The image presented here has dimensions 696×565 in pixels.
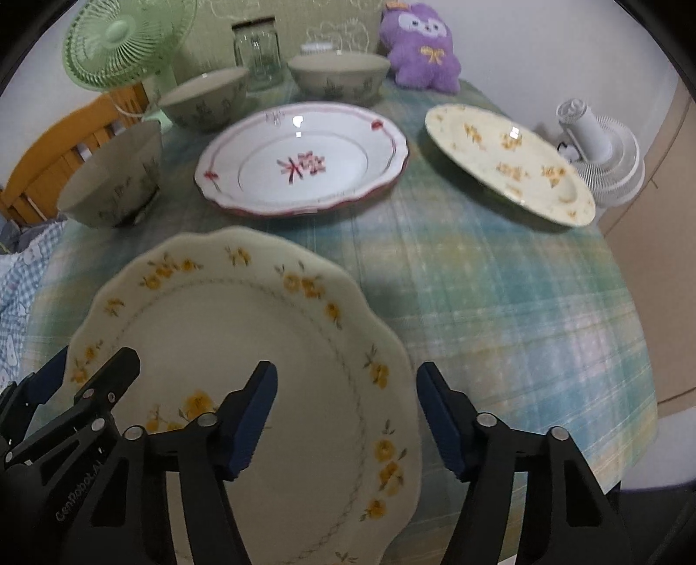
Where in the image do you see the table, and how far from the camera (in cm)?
(500, 283), 16.8 cm

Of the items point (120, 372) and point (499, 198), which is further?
point (499, 198)

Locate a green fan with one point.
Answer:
[117, 39]

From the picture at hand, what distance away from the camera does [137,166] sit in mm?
143

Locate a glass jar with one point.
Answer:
(258, 44)

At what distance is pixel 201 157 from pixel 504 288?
26.3 centimetres

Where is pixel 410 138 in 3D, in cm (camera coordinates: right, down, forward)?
(7.0, -17.3, 24.9)

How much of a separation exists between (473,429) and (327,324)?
82mm

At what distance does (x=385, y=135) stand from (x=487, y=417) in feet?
0.728

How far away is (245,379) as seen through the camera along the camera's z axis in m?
0.133

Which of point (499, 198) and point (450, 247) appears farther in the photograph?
point (499, 198)

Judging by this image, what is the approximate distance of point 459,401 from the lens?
0.084 metres

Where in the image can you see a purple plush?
[422, 47]

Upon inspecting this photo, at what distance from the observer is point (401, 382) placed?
0.342 feet

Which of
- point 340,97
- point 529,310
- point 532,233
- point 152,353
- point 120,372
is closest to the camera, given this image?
point 120,372

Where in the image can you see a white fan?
(600,152)

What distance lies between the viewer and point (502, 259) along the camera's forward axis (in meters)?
0.177

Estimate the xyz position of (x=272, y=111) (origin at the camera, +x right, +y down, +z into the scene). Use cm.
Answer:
(-7.6, -19.4, 22.2)

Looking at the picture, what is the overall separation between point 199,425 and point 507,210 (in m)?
0.263

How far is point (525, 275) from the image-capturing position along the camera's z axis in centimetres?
17.1

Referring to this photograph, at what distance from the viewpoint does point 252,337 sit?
13.9 cm

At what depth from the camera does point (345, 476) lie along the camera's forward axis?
0.104 m
